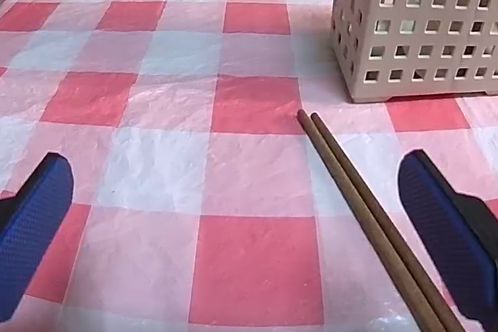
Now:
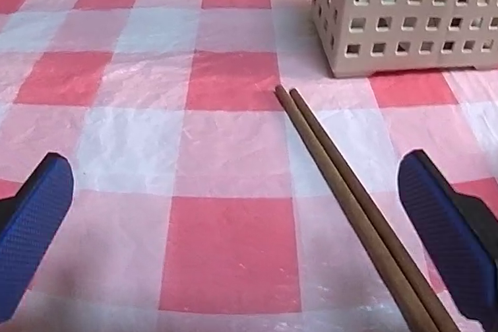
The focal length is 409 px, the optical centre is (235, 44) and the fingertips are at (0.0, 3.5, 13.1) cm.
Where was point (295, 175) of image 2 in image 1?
[317, 196]
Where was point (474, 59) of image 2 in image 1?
[486, 84]
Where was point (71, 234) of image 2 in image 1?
[98, 250]
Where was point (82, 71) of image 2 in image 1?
[108, 92]
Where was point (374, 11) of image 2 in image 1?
[393, 40]
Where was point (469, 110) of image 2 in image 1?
[481, 134]
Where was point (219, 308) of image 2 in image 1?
[245, 321]
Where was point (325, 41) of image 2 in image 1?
[344, 68]
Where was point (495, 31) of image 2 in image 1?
out of view
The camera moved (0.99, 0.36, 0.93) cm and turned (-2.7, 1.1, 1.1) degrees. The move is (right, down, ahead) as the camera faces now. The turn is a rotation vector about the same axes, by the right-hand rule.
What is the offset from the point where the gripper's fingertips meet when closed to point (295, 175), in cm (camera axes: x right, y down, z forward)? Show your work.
In image 1: (317, 196)
Lens distortion: too large to triangulate
Depth ≈ 19.0 cm
Right of the camera ≈ 2.9 cm
Down from the camera ≈ 6.4 cm
From the fingertips = (right, down, depth) − fingertips = (2.9, 6.4, 19.0) − (0.0, 3.5, 13.1) = (2.9, 2.9, 5.9) cm
Would closing now pinch that exact spot? no
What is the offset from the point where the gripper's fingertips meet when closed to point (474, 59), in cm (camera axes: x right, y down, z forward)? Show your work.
In image 1: (486, 84)
Lens distortion: too large to triangulate
Depth ≈ 24.5 cm
Right of the camera ≈ 16.3 cm
Down from the camera ≈ 1.0 cm
From the fingertips = (right, down, depth) − fingertips = (16.3, 1.0, 24.5) − (0.0, 3.5, 13.1) = (16.3, -2.5, 11.4) cm
Would closing now pinch that exact spot? no
